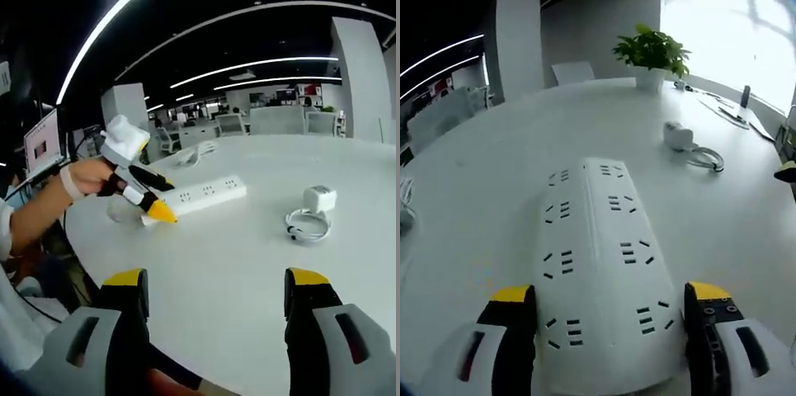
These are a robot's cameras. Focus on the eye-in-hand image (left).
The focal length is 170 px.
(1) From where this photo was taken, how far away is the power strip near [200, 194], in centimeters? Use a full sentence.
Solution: From the viewpoint of this photo, the power strip near [200, 194] is 32.1 cm away.
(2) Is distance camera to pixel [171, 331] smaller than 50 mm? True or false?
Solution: False
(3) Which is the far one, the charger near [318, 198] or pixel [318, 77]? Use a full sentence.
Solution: Between the charger near [318, 198] and pixel [318, 77], the greater distance from the camera belongs to pixel [318, 77].
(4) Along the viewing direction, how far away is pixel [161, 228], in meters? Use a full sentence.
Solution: The z-distance from the camera to pixel [161, 228] is 0.290 m.
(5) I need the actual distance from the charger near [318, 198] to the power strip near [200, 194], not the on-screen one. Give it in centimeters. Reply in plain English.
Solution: Straight-line distance, the charger near [318, 198] to the power strip near [200, 194]: 20.3 cm.
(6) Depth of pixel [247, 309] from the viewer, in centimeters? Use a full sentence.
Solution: The estimated depth of pixel [247, 309] from the camera is 13.1 cm.
